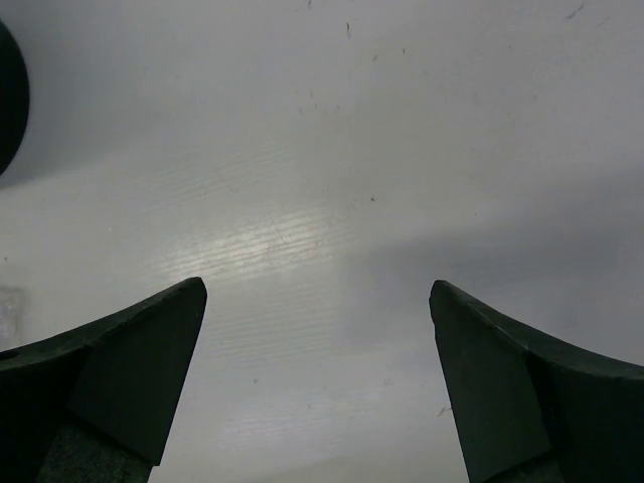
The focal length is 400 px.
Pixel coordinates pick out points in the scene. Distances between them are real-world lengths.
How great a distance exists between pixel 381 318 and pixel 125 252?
0.687ft

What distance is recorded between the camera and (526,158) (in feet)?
0.847

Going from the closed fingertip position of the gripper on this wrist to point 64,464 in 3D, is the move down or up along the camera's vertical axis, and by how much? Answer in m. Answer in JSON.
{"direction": "down", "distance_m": 0.025}

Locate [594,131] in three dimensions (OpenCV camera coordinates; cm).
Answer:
(16.9, -6.9, 25.0)

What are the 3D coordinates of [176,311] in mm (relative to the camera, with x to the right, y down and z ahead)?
(-49, 23, 126)

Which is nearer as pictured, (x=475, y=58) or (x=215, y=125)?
(x=475, y=58)

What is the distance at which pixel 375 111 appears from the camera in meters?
0.276

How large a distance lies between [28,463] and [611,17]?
0.342 metres

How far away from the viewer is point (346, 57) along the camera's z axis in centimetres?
27.9

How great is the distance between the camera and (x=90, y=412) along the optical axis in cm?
8.3

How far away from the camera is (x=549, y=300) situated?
0.258 meters

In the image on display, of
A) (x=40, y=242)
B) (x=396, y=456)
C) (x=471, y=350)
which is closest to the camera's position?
(x=471, y=350)

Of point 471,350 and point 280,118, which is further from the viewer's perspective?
point 280,118

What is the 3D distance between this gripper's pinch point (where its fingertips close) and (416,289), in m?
0.141

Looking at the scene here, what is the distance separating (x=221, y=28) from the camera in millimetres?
296

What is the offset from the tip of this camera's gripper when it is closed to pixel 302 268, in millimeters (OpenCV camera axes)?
(-15, 3, 139)

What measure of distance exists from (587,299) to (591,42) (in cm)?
16.5

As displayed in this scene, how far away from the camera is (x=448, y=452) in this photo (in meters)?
0.272

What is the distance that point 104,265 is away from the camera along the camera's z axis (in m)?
0.319

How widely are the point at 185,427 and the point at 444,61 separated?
0.333m

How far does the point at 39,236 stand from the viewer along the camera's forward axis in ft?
1.084

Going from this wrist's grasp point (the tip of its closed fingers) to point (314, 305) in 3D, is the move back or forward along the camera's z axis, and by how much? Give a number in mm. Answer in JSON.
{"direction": "forward", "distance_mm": 138}

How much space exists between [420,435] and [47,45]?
42.4 centimetres

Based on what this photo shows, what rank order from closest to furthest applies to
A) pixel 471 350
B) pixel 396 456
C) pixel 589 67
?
1. pixel 471 350
2. pixel 589 67
3. pixel 396 456

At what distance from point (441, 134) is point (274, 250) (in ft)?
0.470

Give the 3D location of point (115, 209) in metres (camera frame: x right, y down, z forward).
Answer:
(-0.174, -0.023, 0.316)

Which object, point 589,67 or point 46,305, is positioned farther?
point 46,305
